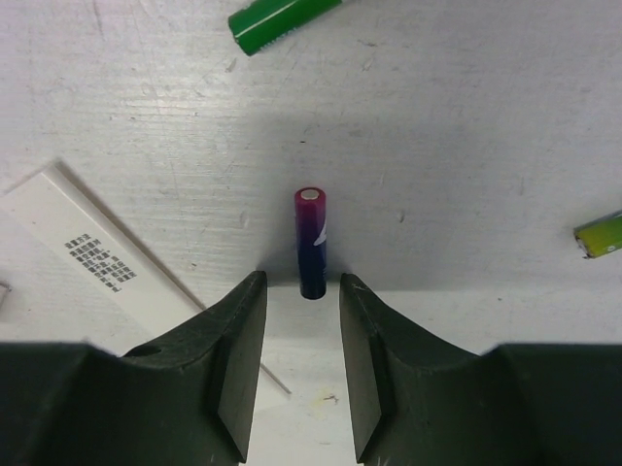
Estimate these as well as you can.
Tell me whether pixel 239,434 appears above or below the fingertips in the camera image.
Pixel 239,434 appears below the fingertips in the camera image.
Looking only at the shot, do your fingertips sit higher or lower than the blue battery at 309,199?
The fingertips are lower in the shot.
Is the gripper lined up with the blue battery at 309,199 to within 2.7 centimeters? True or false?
false
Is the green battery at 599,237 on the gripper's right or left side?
Hmm, right.
